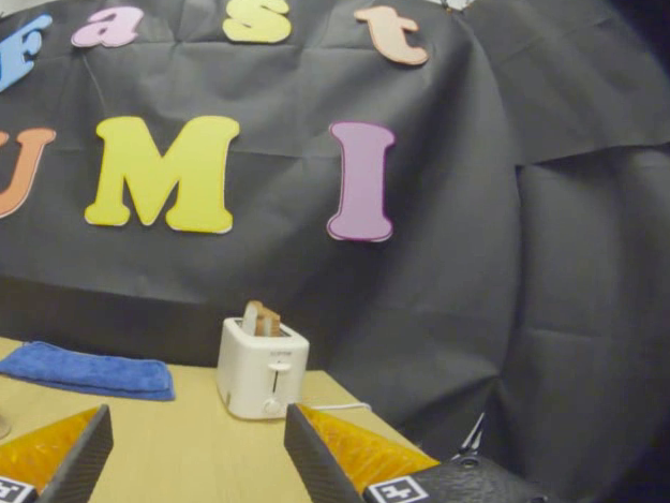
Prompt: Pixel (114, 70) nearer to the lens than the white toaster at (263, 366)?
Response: no

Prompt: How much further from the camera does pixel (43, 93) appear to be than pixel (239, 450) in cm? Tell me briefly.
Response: Close to 20.5 centimetres.

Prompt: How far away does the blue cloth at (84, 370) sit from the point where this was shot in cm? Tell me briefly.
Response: Its depth is about 49.7 centimetres.

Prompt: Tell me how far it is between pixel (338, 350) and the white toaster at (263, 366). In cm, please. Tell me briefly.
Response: Close to 31.2 centimetres.

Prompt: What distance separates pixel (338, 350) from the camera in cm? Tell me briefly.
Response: 78.4 centimetres from the camera.

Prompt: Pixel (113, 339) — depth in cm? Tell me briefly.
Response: 63.7 centimetres from the camera.

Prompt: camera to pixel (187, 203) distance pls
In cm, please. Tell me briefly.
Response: Looks like 69.3 centimetres.

